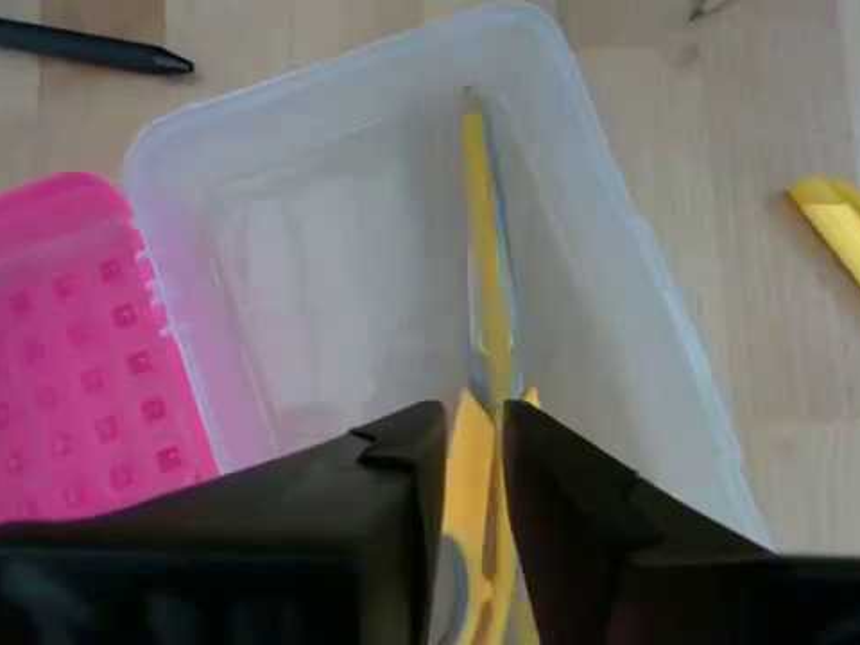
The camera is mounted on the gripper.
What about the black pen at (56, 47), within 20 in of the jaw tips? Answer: yep
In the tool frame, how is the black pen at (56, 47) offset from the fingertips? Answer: left: 5.3 in, up: 3.2 in, forward: 5.2 in
